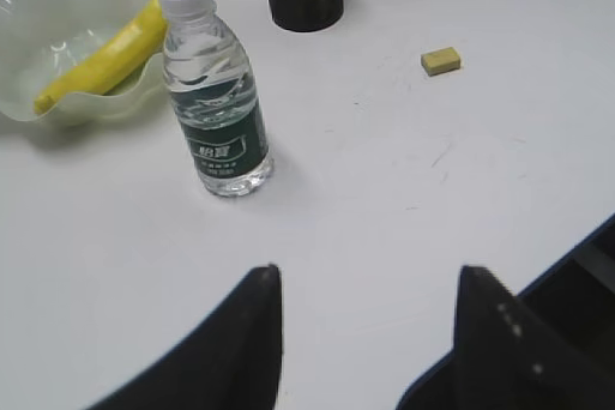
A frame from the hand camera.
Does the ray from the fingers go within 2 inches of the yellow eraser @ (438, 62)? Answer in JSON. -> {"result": false}
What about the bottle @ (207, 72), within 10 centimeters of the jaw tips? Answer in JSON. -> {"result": false}
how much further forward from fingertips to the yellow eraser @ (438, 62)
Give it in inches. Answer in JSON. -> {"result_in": 16.8}
